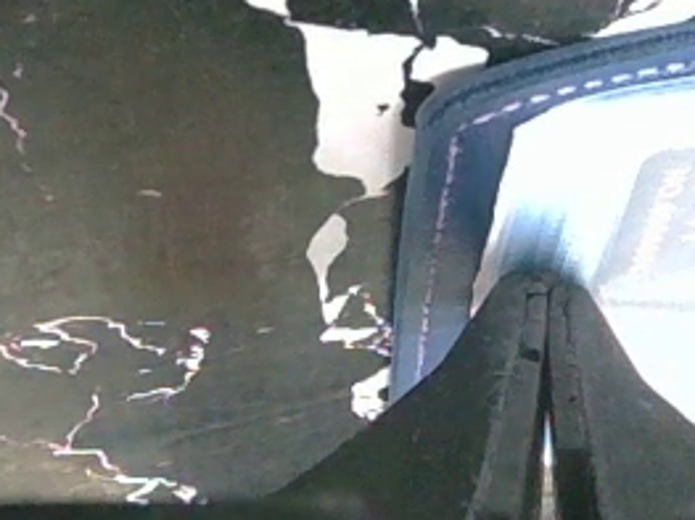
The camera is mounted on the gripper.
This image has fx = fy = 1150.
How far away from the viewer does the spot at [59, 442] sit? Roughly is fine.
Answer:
About 0.17 meters
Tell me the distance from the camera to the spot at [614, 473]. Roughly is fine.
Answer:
About 0.08 meters
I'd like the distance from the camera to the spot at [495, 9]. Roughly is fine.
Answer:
About 0.10 meters
